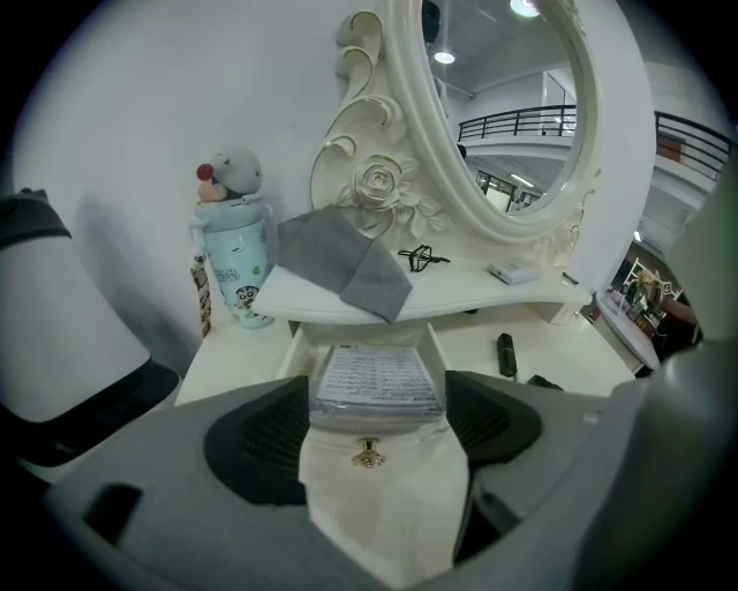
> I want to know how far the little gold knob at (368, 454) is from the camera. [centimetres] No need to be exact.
About 10 centimetres
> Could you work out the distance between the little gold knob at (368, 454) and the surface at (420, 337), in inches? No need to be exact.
About 5 inches
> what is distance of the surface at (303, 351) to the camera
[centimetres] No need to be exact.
About 16 centimetres
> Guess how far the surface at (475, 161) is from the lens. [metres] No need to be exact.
About 3.95 metres
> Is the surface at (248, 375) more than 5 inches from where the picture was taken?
Yes
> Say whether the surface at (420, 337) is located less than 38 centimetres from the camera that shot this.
Yes
